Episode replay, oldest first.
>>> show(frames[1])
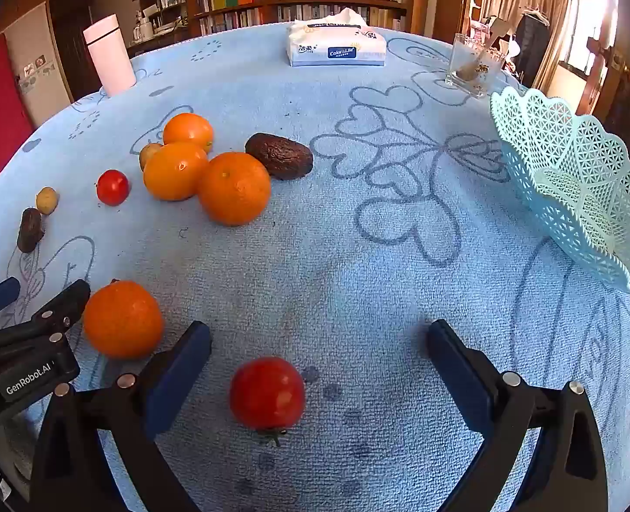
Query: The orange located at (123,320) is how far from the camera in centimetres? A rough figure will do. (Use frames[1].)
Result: approx. 8 cm
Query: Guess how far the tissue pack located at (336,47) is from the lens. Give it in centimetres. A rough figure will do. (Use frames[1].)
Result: approx. 26 cm
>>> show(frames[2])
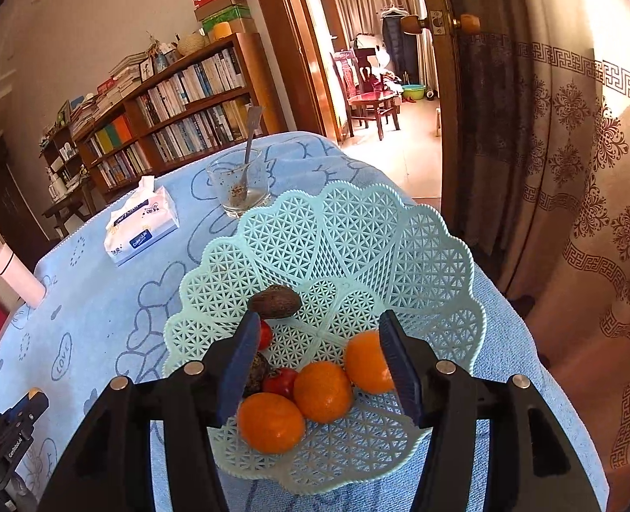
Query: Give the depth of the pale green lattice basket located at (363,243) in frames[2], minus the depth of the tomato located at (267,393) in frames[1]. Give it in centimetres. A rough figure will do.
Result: 14 cm
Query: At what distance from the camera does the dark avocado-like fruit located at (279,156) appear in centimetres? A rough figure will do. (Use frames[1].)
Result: approx. 14 cm
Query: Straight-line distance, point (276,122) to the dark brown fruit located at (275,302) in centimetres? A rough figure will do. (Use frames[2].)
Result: approx. 118 cm
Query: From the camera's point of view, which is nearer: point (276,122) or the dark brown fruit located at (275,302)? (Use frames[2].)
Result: the dark brown fruit located at (275,302)
